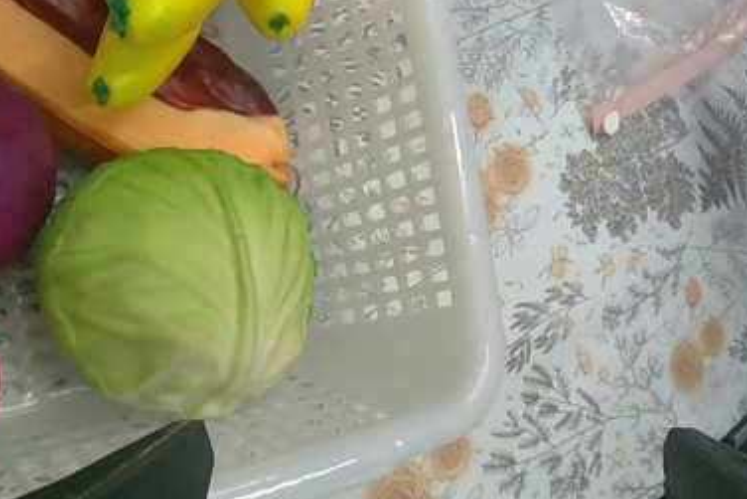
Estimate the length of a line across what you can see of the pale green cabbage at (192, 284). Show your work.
Actual size ~ 9.2 cm
Endpoints: (38, 284), (312, 284)
Apparent size = 312 - 38 = 274 px
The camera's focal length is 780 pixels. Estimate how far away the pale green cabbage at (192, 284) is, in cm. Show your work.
Distance from the camera = focal length * actual size / apparent size = 780 * 9.2 / 274 = 26.2 cm
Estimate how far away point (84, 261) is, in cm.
24.8
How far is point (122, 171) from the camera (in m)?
0.261
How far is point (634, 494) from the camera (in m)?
0.515
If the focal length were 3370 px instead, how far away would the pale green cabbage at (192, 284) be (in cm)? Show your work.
Distance from the camera = focal length * actual size / apparent size = 3370 * 9.2 / 274 = 113.2 cm
